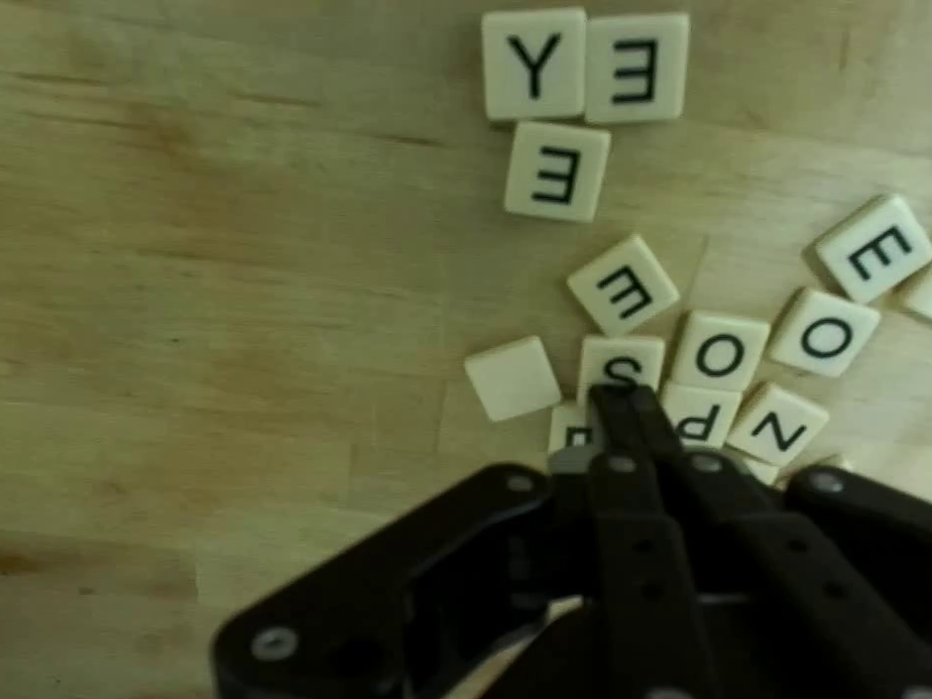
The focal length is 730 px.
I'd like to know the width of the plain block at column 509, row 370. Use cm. roughly 1.8cm
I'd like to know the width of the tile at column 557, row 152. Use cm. roughly 1.9cm
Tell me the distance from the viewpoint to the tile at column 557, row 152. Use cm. 14.3cm or so.
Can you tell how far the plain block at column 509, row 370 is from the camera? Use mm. It's roughly 171mm from the lens.
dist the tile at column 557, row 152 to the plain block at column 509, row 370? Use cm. ~5.3cm
